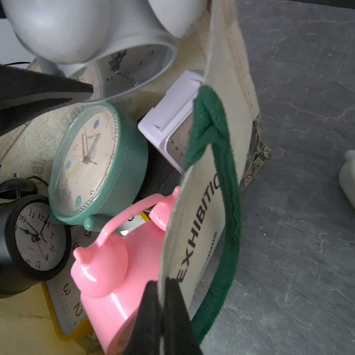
Question: Is the pink clock near <116, 277> within 1 cm of the gripper's line of approach? Yes or no?
Answer: No.

Question: Is the robot's tool lined up with the teal clock near <94, 160>, allowing 3 cm of error? Yes or no?
Answer: No.

Question: Left or right of the claw is the black clock near <14, 243>?
Answer: left

Question: Along the approach direction, how far is the pink clock near <116, 277> past the fingertips, in centimetres? A rough figure will do. Digits only.
Answer: 2

Question: How far ahead of your fingertips is the teal clock near <94, 160>, counting only the way the gripper faces, in centimetres? A rough figure will do. Digits only.
Answer: 12

Question: Please estimate how far the black clock near <14, 243> lies ahead of the gripper tips along its pointing axis. Answer in centimetres. A rough figure will do. Digits only.
Answer: 7

